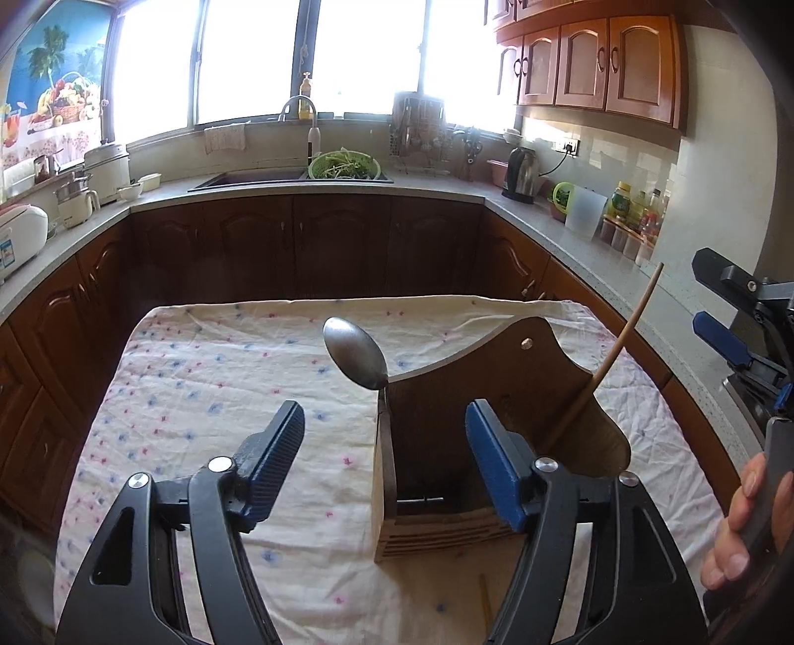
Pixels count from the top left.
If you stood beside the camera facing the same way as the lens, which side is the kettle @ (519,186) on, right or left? Right.
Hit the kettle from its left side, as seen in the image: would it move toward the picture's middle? No.
